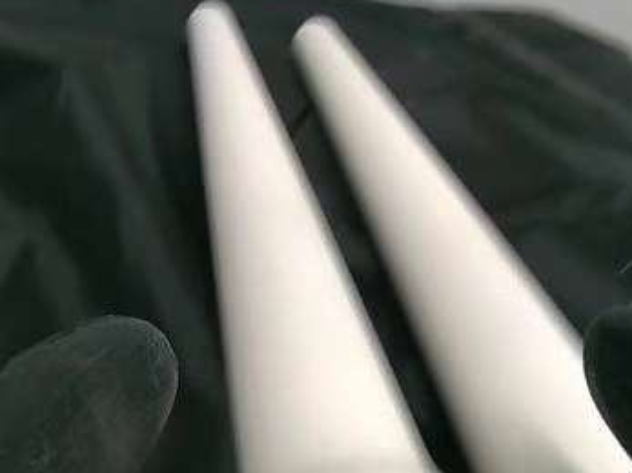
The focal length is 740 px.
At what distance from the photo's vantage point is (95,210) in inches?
10.04

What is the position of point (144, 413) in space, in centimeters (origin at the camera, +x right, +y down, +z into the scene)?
(-2.2, 2.3, 9.2)

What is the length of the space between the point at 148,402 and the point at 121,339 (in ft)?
0.034

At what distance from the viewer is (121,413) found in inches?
3.17

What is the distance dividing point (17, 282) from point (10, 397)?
0.504 ft

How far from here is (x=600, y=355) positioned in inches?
3.78

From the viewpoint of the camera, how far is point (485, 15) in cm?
53.3

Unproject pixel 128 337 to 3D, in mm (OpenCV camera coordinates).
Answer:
(-24, 13, 92)

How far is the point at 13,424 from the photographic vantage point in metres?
0.066

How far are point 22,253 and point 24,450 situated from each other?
0.573 ft

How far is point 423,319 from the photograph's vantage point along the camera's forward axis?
173 millimetres

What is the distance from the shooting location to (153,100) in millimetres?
342

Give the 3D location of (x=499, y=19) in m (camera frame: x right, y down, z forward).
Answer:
(0.134, -0.158, 0.535)

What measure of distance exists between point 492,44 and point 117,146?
30.3 centimetres

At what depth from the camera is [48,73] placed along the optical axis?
34.7 cm

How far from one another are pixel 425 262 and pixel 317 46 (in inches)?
8.62

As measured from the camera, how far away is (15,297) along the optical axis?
207mm
